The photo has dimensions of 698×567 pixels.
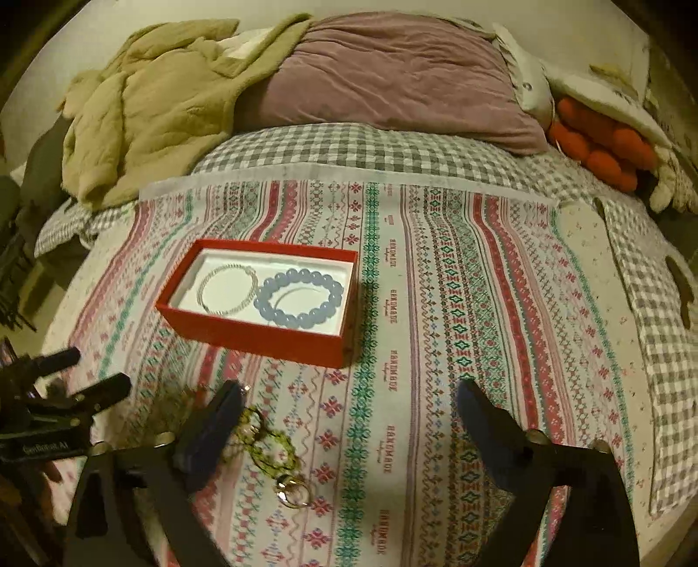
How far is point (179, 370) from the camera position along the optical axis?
0.22m

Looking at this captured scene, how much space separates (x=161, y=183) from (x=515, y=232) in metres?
0.60

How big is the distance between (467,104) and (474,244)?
0.46 meters

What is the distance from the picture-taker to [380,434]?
19.6 centimetres

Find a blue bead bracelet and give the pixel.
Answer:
(299, 297)

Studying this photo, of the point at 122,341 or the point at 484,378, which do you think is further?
the point at 122,341

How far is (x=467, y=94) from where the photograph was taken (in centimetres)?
46.0

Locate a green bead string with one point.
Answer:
(266, 445)

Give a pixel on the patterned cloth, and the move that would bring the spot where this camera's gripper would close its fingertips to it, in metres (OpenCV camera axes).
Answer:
[458, 305], offset (0.112, -0.037, 0.137)

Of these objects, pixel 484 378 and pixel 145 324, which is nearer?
pixel 484 378

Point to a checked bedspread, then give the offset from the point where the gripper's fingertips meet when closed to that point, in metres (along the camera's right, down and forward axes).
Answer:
(371, 148), offset (0.035, -0.306, 0.274)

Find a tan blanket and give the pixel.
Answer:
(152,114)

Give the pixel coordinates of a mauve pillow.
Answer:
(392, 70)

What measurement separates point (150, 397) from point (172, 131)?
0.60m

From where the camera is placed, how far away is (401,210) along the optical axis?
36.9cm

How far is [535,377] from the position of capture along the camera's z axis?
21.5 centimetres

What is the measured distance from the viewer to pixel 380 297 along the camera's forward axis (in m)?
0.28

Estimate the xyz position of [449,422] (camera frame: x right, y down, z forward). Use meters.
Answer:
(0.082, 0.096, 0.196)

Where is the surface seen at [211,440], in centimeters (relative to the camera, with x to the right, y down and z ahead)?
(-4.8, 4.6, 7.6)

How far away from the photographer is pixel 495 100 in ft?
1.51

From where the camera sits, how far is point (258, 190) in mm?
372

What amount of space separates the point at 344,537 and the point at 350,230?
0.33 metres

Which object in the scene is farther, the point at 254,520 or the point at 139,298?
the point at 139,298
